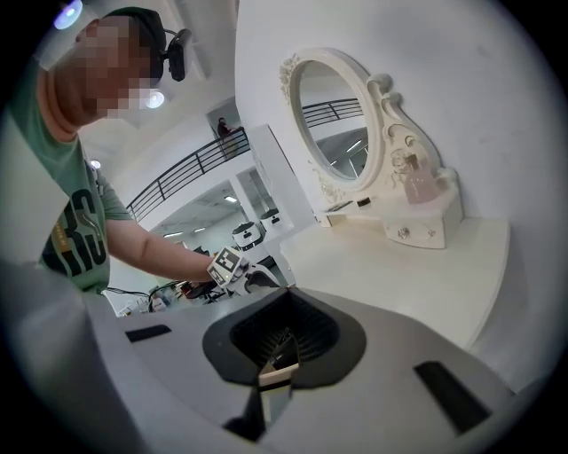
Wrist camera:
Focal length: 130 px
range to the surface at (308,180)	1.08 metres
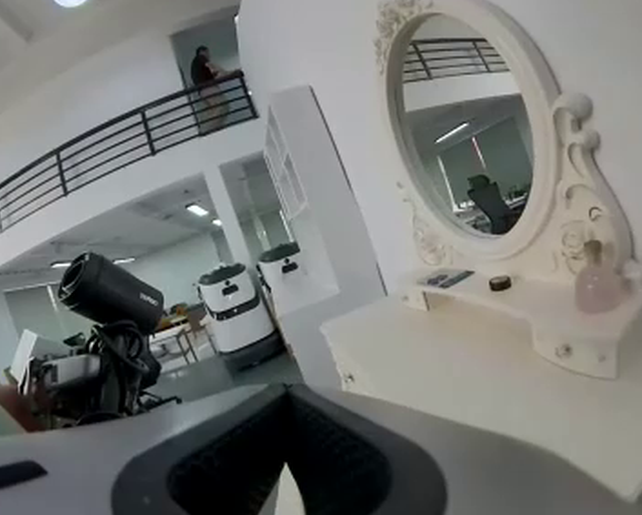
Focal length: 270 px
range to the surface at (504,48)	0.39 metres
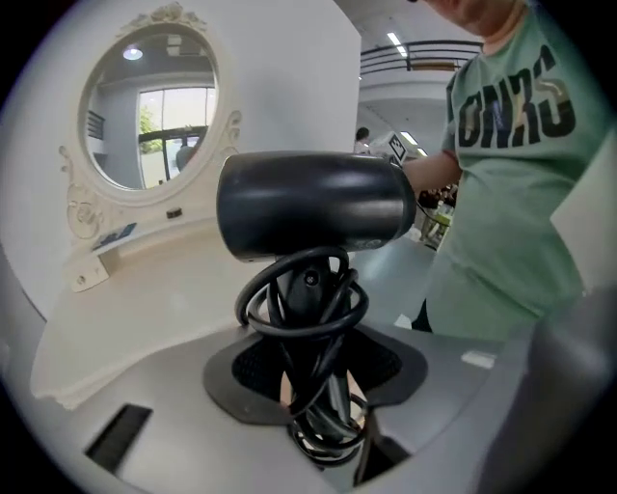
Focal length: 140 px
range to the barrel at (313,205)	0.08 metres
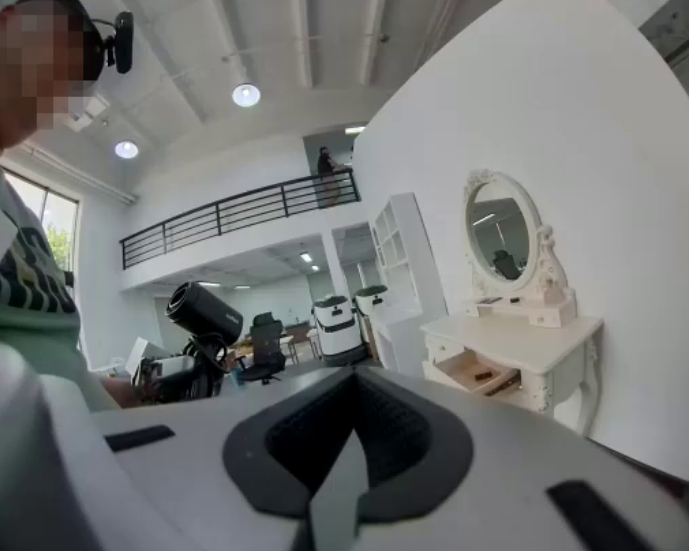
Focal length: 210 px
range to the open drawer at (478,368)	0.84 metres
